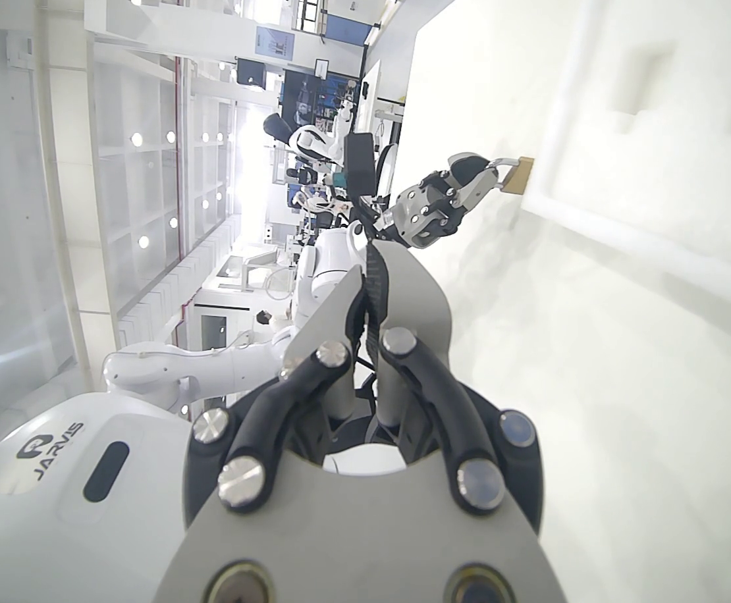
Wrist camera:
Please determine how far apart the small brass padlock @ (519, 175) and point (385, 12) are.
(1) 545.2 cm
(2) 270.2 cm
(1)
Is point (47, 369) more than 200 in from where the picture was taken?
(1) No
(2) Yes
(1)
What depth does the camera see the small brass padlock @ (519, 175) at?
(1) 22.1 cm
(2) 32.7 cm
(2)
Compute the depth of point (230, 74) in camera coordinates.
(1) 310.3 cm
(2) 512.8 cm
(2)
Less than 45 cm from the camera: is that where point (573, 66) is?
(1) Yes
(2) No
(1)
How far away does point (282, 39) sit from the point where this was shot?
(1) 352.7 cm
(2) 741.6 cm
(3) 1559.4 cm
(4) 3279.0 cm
(1)
